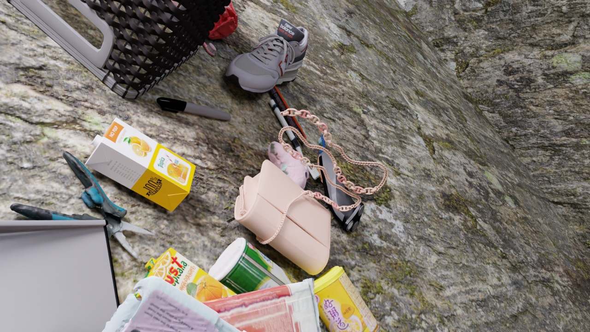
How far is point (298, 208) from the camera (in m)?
0.543
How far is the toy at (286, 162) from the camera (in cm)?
73.9
